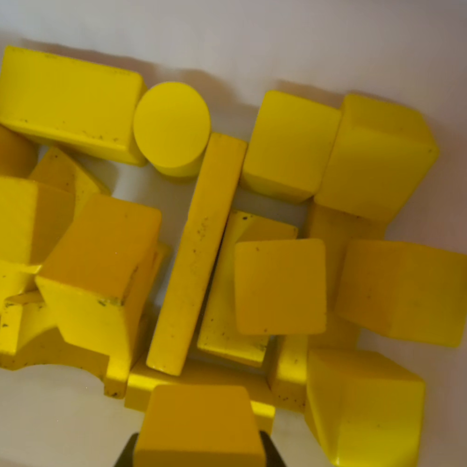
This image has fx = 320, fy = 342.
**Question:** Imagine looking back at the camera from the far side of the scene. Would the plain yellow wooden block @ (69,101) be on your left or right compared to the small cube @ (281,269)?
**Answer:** right

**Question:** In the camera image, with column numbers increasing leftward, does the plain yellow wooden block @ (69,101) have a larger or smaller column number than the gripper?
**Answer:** larger

